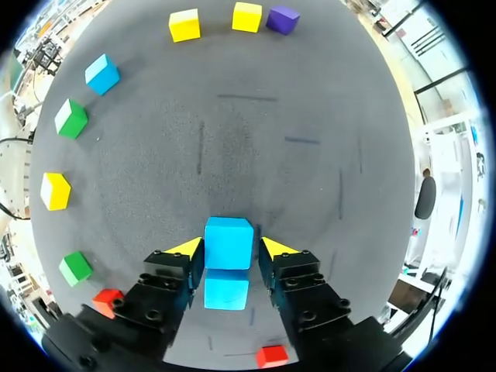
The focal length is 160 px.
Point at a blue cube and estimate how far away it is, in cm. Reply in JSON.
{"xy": [228, 235], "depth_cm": 9.4}
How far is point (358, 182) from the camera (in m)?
0.134
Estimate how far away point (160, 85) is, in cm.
12.2
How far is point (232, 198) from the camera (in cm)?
12.4
